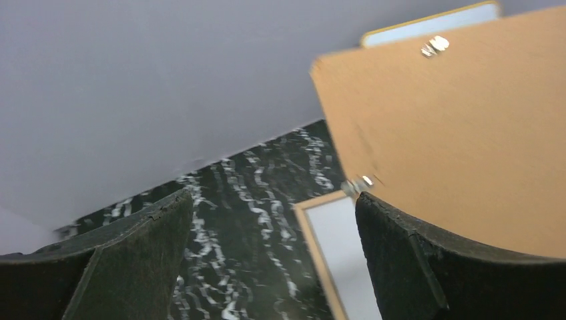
* **measured depth of the spot at pixel [267, 245] (centimetres):** 61.3
* **depth of the spot at pixel [28, 215] (centimetres):** 59.7
* **depth reading for the spot at pixel [189, 151] (centimetres):** 67.9
* **range to the spot at pixel [336, 293] (centimetres):** 54.8
* **the spot at pixel [207, 248] depth from viewpoint (centimetres):** 61.3
* **the spot at pixel [175, 205] camera range (centimetres):** 12.4
* **depth to the spot at pixel [432, 244] (centimetres):** 7.9
